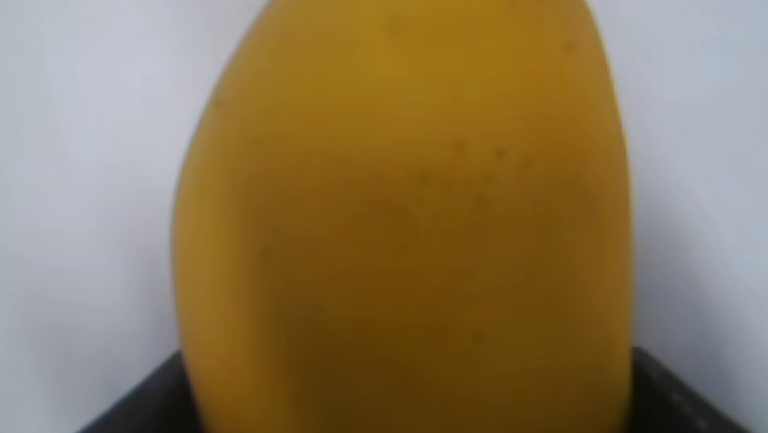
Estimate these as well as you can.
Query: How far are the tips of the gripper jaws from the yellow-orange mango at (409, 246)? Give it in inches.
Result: Approx. 1.8 in
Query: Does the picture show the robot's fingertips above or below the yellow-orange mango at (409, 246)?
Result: Below
